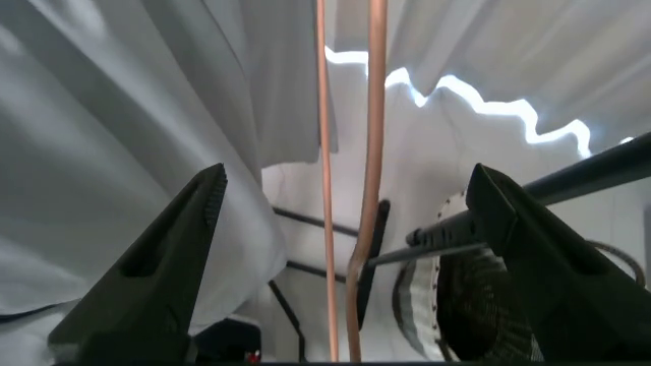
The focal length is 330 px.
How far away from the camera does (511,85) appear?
44.37 inches

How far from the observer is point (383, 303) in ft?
3.302

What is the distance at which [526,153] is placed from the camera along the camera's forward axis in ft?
3.887

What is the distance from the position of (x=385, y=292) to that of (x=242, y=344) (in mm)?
472

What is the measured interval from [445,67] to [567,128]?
0.517m

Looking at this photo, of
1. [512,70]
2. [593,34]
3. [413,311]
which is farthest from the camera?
[512,70]

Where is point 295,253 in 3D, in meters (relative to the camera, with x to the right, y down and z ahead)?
(-0.089, 0.229, 1.028)

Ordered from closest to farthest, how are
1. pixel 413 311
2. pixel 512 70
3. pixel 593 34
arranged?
1. pixel 413 311
2. pixel 593 34
3. pixel 512 70

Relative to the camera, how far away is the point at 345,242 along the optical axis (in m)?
1.048

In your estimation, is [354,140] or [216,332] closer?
[216,332]

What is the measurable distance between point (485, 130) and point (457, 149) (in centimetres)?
13.5

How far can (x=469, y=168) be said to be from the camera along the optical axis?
116.6 cm

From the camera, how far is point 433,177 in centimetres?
115.2

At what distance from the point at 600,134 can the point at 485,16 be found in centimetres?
70.5

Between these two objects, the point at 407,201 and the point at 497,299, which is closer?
the point at 497,299

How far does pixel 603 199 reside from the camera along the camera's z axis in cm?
115.7

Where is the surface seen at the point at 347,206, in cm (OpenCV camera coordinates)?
(7.7, 8.6, 107.7)

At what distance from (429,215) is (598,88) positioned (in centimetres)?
66.1

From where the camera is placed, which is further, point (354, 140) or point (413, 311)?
point (354, 140)

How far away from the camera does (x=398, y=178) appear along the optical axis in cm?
114.2

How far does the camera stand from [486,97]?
3.979ft

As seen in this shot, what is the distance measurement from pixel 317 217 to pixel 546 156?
2.842ft

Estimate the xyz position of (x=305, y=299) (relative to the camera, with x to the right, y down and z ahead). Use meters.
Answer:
(-0.055, 0.363, 0.997)
